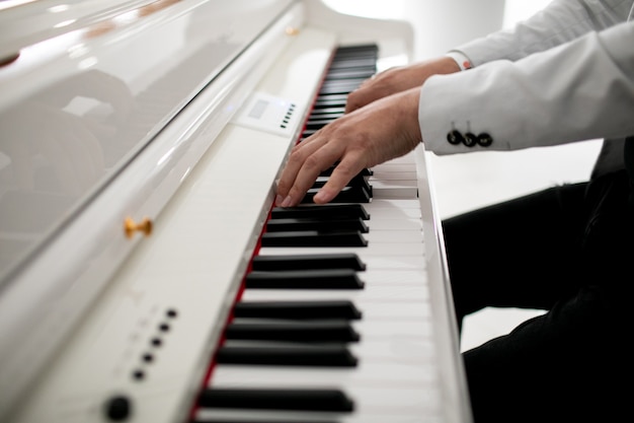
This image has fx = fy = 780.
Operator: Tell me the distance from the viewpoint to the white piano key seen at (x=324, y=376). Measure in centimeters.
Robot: Roughly 51.2 cm from the viewpoint.
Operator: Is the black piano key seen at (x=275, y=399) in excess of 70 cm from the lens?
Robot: No
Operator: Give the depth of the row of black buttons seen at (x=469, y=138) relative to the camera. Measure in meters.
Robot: It's 0.661 m away.
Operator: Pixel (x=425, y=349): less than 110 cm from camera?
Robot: Yes
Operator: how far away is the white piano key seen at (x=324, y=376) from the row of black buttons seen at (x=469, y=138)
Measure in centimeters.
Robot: 25.7 cm or so.
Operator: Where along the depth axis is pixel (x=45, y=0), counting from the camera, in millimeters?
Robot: Looks like 595 mm.
